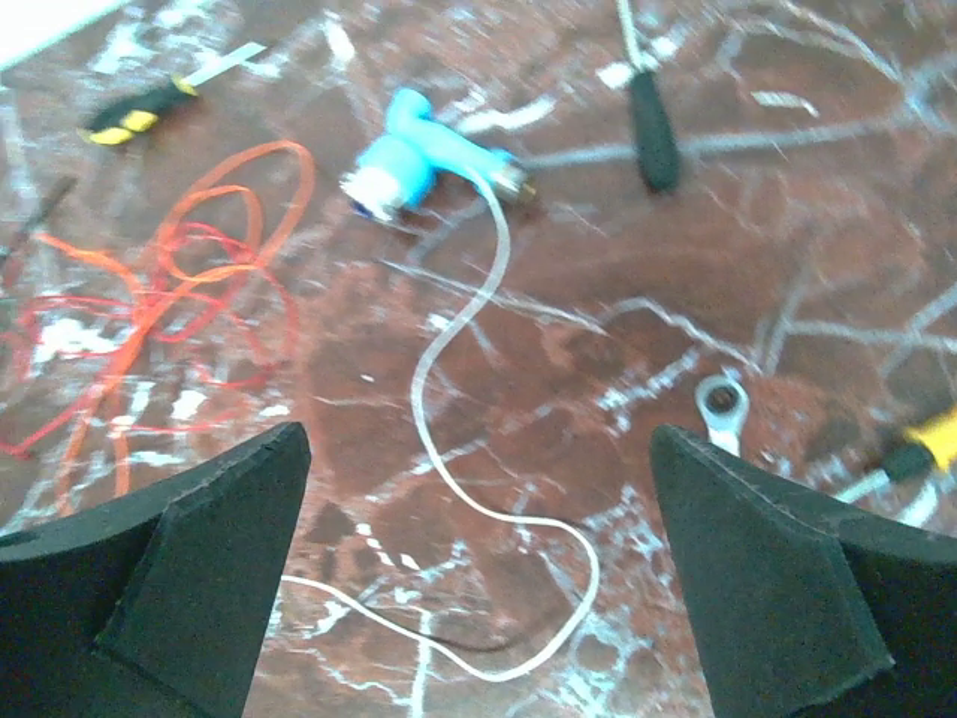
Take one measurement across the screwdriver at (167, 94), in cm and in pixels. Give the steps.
Physical span ≈ 14.4 cm
Endpoints: (87, 139), (259, 45)
Apparent span = √((259 − 87)² + (139 − 45)²) = 196 px
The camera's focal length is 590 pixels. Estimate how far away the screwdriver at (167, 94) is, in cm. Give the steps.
Depth = focal length × physical span ÷ apparent span = 590 × 14.4 ÷ 196 = 43.3 cm
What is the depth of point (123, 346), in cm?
39.0
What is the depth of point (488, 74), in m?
0.362
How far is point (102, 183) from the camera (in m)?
0.437
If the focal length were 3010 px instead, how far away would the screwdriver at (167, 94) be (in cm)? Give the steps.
Depth = focal length × physical span ÷ apparent span = 3010 × 14.4 ÷ 196 = 221.1 cm
